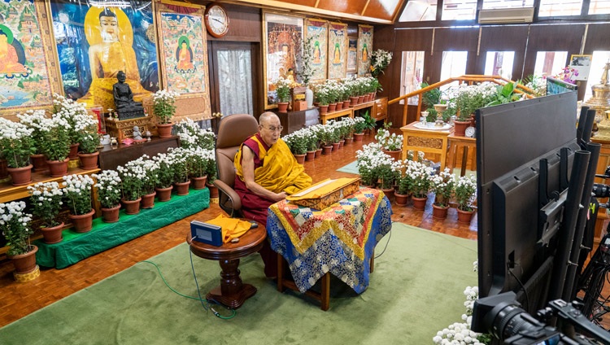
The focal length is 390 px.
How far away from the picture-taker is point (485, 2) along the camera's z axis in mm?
8703

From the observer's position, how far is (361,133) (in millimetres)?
8680

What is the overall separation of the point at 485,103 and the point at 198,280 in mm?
3594

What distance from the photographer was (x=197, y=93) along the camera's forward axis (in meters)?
5.66

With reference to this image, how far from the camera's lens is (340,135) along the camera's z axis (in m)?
7.72

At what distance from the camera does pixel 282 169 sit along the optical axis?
3.43m

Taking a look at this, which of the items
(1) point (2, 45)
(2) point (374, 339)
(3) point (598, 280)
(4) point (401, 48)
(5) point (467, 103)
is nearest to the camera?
(3) point (598, 280)

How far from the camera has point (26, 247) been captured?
10.7 feet

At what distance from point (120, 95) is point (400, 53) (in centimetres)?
726

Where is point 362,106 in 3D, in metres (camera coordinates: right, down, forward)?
(1.29, -1.49, 8.87)

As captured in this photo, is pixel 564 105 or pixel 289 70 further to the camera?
pixel 289 70

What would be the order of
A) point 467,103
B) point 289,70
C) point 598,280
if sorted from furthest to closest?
point 289,70, point 467,103, point 598,280

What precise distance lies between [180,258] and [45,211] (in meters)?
1.19

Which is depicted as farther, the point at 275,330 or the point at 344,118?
the point at 344,118

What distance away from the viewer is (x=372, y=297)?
3.01 m

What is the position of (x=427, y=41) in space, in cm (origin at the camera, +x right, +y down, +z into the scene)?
(294, -313, 948)

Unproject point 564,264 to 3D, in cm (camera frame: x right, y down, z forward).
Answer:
(74, 26, 113)

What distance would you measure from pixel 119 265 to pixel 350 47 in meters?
7.36

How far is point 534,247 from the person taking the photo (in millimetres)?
1055

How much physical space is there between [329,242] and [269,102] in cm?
470

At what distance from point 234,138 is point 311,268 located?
149 cm

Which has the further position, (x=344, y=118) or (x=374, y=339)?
(x=344, y=118)

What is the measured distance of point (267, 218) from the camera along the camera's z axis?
2879 mm
